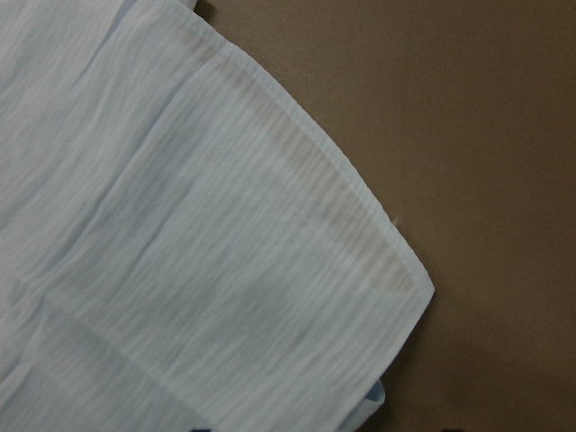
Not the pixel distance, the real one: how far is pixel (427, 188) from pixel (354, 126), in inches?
1.7 in
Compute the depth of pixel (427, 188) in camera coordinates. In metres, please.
0.177 m
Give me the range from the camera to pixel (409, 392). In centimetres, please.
16.1 cm
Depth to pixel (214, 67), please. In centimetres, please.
21.1 cm
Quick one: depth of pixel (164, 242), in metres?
0.196 m
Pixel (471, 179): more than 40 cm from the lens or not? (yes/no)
no
